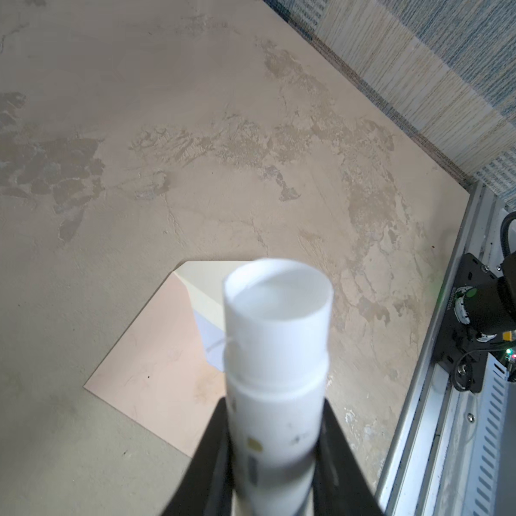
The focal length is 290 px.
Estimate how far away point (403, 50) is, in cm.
53.9
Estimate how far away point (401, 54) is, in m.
0.544
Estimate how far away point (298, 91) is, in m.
0.491
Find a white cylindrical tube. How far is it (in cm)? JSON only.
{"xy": [275, 466], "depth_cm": 6.8}
